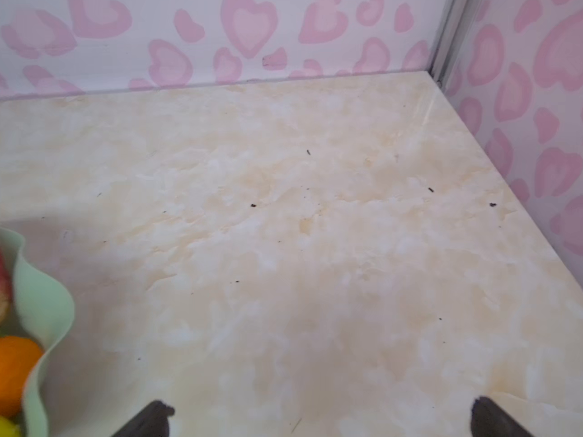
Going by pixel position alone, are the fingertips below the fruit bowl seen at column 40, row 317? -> Yes.
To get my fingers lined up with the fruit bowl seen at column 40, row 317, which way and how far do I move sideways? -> Around 18 cm to the left.
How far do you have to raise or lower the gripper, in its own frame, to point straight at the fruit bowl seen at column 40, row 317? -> Move the gripper 4 cm down.
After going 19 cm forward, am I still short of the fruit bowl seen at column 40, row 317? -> no
